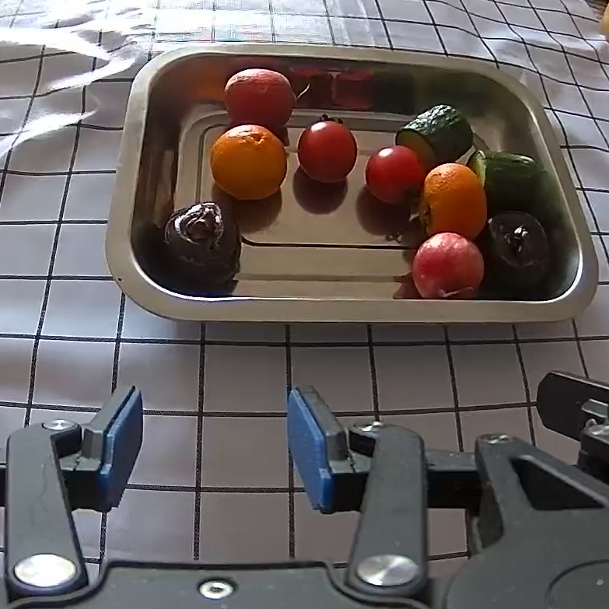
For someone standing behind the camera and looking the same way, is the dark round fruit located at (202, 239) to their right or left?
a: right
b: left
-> b
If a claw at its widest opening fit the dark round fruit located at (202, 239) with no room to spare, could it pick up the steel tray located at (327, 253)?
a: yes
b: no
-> b
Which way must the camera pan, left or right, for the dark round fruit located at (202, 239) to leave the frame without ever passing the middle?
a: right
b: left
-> a
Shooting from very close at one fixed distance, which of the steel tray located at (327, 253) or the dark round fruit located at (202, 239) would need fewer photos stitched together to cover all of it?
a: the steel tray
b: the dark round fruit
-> b
